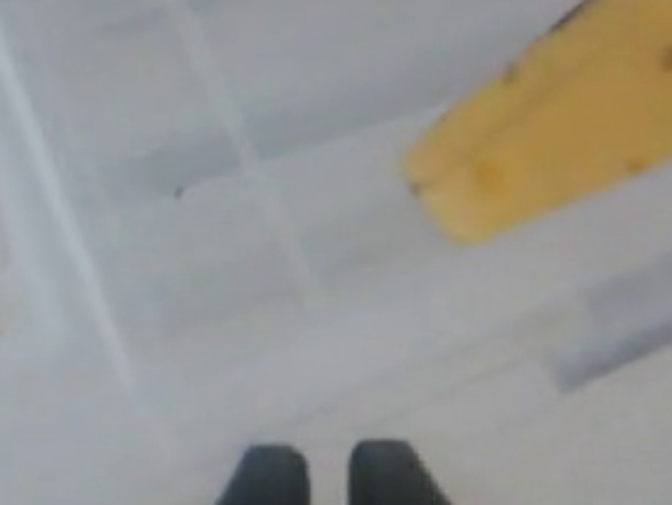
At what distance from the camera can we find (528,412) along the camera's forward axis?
1.102 ft

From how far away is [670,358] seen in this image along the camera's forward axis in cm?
34.4

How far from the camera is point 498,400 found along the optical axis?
0.338m

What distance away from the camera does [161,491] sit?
1.066 ft

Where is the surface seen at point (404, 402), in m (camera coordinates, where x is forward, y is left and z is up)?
(0.336, -0.019, -0.042)

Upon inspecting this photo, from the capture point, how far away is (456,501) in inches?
12.78

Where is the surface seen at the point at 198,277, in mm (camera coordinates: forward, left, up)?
(343, 39, -7)

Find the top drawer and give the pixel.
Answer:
[360, 375]

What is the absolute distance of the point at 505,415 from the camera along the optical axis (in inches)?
13.21

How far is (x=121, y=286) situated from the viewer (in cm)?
34.2

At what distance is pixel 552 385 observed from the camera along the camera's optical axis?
34.0 centimetres
